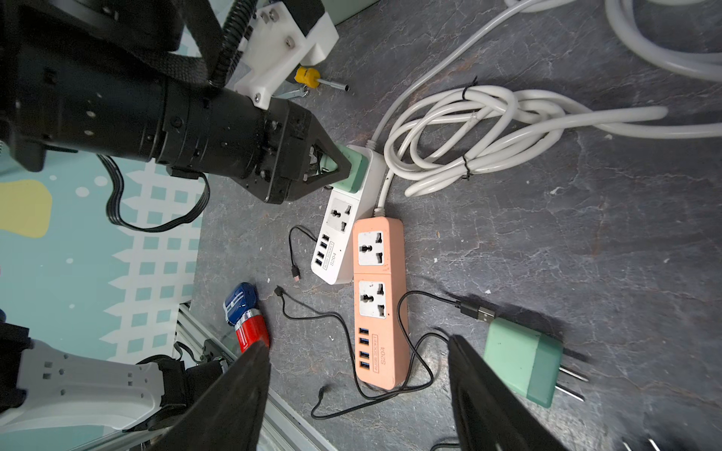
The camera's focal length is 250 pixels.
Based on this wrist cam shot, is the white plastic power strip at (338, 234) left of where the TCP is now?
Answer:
yes
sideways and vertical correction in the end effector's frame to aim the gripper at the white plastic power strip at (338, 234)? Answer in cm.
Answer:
You'd move 2.3 centimeters left and 6.5 centimeters down.
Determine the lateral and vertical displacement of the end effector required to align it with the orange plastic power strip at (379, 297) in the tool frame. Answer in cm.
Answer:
It's 2.4 centimeters right and 9.7 centimeters down.
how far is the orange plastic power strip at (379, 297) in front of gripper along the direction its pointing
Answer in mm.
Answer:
138 millimeters forward.
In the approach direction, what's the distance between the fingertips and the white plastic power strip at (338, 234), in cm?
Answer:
20.3 centimeters from the fingertips.
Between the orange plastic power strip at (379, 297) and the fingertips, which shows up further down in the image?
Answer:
The fingertips are further down in the image.
